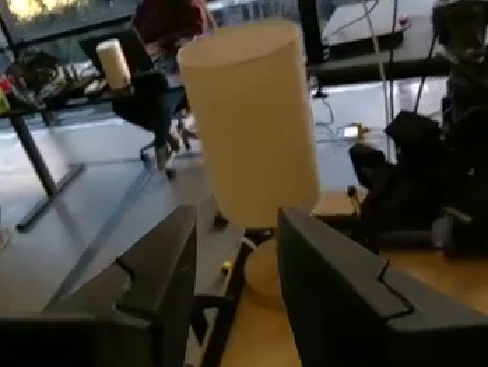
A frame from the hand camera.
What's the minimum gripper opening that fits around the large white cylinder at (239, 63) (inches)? 5.7 inches
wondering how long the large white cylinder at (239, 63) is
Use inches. 10.8 inches
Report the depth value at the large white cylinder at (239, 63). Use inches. 20.0 inches
